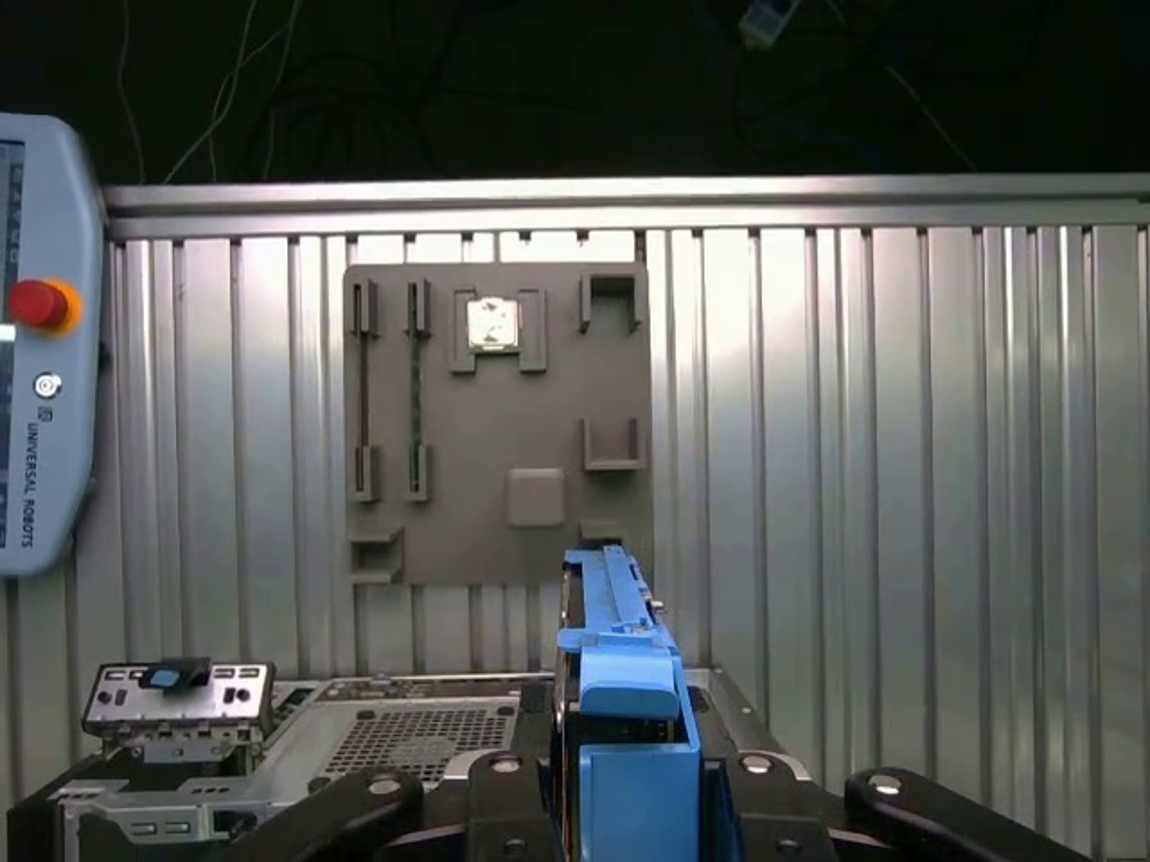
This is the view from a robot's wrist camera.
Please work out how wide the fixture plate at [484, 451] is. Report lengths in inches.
Around 8.1 inches, I'd say.
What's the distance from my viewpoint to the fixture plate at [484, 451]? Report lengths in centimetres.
About 48.1 centimetres from the camera.
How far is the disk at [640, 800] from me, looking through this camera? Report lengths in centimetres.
That's 11.8 centimetres.
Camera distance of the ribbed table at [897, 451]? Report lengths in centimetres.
I'd estimate 49.7 centimetres.
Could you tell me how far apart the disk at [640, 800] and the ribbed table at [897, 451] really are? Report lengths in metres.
It's about 0.439 metres.
